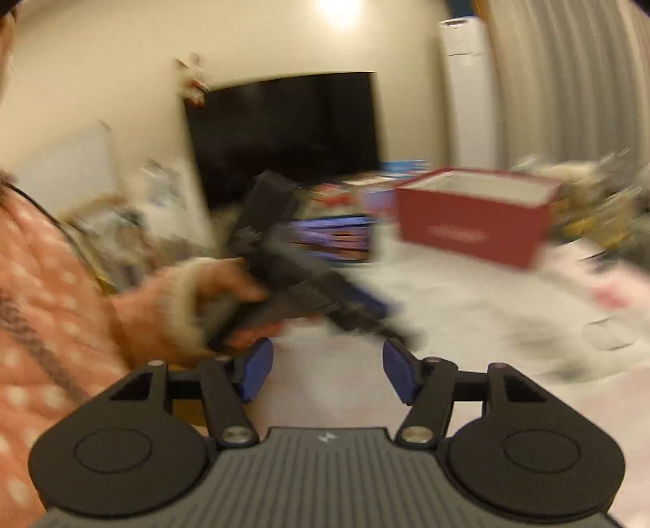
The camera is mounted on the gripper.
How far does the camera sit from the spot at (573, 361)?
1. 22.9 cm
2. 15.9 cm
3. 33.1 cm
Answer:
1
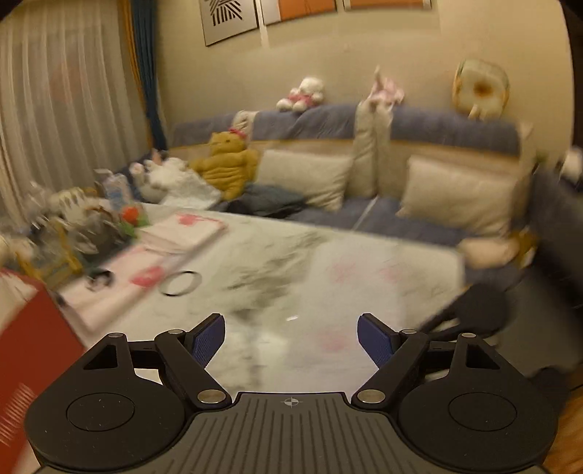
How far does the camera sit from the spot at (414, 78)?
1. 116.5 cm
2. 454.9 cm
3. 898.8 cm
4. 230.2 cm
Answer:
1
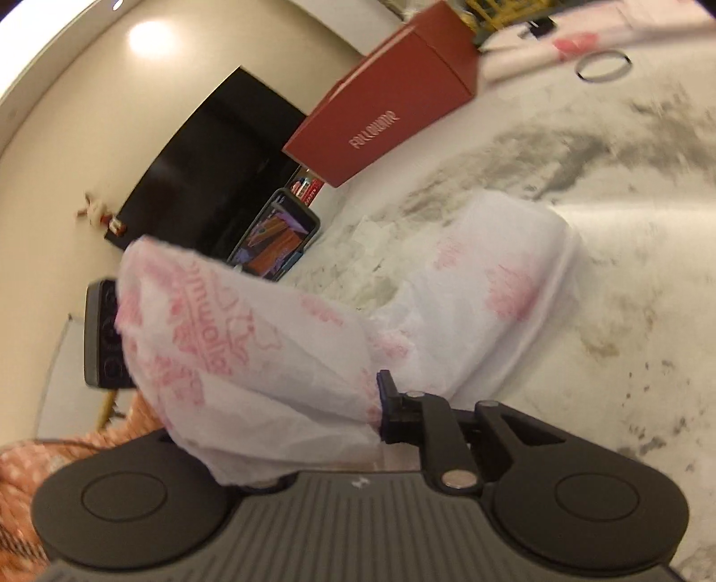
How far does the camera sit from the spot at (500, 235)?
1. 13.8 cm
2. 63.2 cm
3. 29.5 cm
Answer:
1
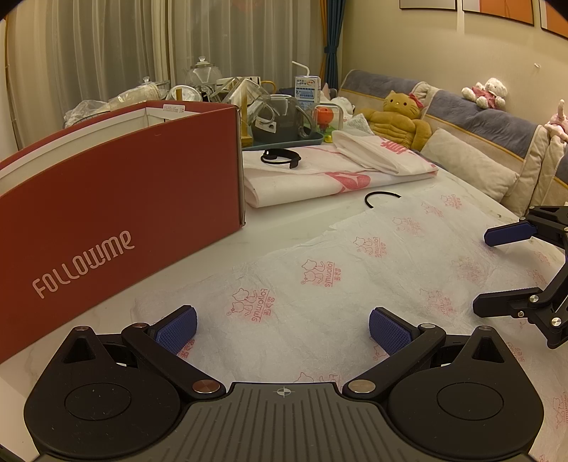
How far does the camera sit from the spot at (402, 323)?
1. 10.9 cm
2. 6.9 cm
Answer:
1
